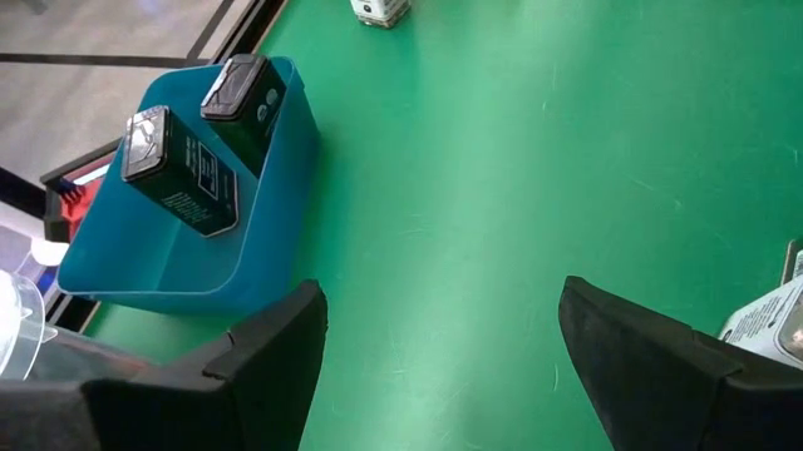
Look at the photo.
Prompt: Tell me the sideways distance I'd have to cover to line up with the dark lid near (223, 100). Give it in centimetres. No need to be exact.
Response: 13 to the left

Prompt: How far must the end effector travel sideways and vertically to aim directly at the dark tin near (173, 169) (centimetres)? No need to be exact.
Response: 16 to the left / 0 up

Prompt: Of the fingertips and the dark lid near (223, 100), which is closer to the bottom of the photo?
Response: the fingertips

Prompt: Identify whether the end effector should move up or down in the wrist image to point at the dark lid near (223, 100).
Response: up

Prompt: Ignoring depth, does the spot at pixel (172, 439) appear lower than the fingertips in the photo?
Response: yes

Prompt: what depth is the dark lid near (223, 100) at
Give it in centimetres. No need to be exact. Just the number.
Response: 27

